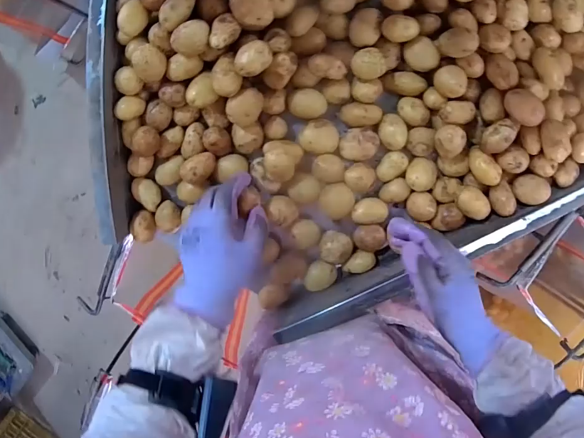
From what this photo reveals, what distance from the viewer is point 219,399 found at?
35.2 centimetres

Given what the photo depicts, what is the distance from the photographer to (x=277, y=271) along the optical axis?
51.2cm

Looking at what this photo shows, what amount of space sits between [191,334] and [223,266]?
0.249 ft

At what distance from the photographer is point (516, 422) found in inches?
11.58

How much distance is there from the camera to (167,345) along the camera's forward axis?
1.121ft

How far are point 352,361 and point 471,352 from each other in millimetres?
128

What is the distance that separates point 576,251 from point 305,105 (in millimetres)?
786

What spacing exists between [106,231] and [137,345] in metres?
0.173

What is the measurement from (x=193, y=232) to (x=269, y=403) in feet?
0.629

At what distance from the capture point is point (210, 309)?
0.374 meters

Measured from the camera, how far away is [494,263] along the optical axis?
102.5 cm

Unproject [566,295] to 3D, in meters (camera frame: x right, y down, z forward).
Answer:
(0.690, 0.179, 0.778)

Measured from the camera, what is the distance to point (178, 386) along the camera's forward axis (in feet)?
1.095

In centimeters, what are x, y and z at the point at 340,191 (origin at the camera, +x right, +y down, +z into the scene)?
(6.0, -3.4, 47.9)

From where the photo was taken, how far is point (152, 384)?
0.325 meters

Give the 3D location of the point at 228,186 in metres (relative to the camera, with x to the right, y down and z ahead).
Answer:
(-0.068, -0.035, 0.411)

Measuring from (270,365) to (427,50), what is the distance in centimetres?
40.0

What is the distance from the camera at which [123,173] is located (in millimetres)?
480
